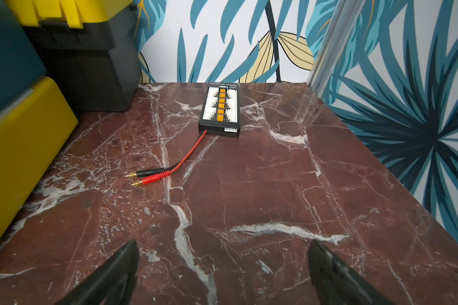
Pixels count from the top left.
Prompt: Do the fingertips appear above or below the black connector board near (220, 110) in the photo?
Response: In the photo, the fingertips are below the black connector board near (220, 110).

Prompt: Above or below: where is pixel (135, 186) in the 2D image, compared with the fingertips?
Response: Pixel (135, 186) appears above the fingertips in the 2D image.

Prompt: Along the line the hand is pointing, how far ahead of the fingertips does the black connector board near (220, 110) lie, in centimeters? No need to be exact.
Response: The black connector board near (220, 110) is 23 cm ahead.

